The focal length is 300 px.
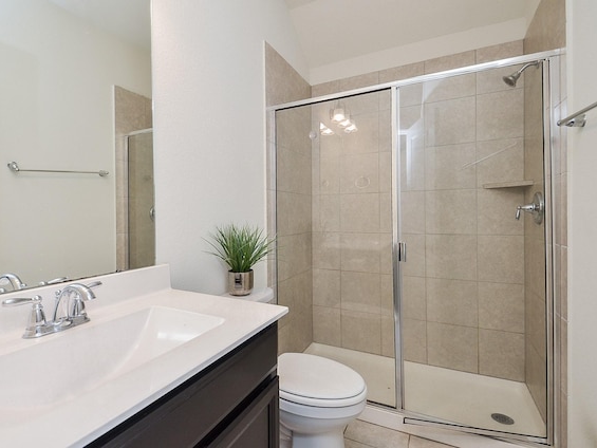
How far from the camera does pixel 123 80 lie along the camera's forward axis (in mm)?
1029

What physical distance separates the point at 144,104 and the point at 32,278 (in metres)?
0.68

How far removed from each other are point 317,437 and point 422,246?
121 centimetres

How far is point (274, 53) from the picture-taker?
6.46ft

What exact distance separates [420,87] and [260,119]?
93 centimetres

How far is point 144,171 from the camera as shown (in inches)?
42.5

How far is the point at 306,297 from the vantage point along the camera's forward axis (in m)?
2.22

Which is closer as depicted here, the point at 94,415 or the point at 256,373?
the point at 94,415

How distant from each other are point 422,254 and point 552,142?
2.75ft

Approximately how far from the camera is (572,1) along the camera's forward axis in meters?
1.24

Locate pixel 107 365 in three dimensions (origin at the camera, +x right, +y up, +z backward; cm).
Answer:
(-48, -35, -73)

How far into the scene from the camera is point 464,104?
185 cm

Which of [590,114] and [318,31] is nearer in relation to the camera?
[590,114]

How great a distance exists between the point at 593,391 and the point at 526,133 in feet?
4.06

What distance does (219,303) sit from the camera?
0.94m

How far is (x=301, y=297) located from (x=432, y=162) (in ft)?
4.11

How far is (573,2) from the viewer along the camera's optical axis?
1233 millimetres

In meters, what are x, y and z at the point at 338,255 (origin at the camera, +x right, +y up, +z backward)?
(0.29, -0.23, -2.21)

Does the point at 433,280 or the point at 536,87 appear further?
the point at 433,280

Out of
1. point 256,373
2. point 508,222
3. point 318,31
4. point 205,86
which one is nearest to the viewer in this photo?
point 256,373

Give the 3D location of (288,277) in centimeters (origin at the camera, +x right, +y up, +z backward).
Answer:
(-7, -37, -207)

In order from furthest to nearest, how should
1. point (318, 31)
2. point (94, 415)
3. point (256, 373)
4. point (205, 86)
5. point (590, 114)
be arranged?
point (318, 31) > point (205, 86) > point (590, 114) > point (256, 373) > point (94, 415)

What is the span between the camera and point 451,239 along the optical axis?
1.95m
